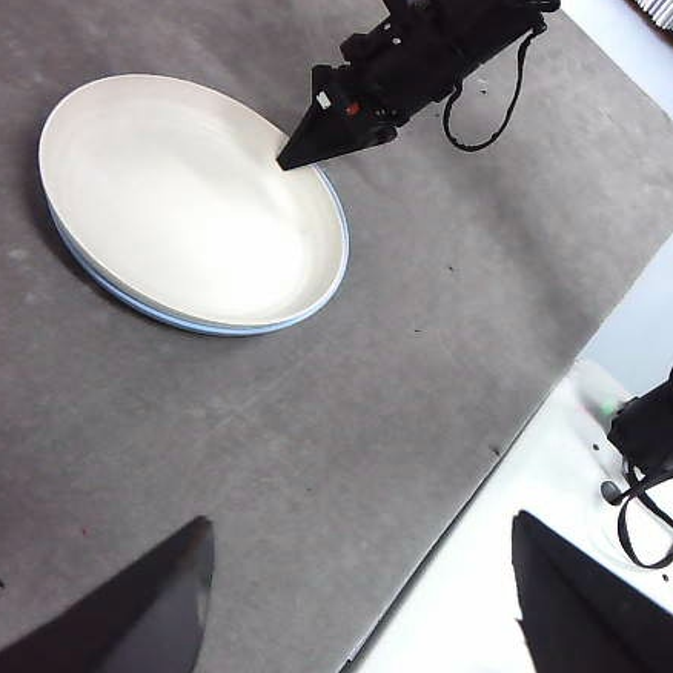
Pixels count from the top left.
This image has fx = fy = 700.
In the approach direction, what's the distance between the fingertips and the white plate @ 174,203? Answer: Still 15.1 inches.
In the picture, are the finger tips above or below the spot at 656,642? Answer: In the picture, the finger tips are above the spot at 656,642.
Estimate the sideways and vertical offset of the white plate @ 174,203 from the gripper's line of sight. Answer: Approximately 5.2 inches to the left and 0.3 inches up.
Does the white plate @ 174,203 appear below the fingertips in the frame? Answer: No.
